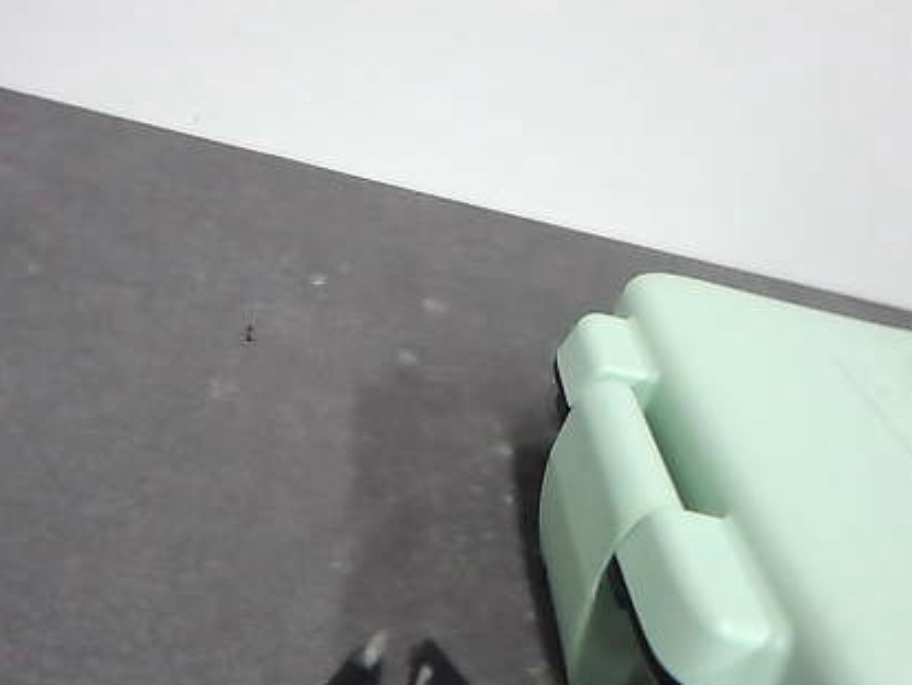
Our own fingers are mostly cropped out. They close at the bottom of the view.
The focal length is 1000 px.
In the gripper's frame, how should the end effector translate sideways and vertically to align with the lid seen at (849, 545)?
Go 113 mm right and 43 mm down.
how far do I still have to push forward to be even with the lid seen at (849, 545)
I'd say 123 mm.
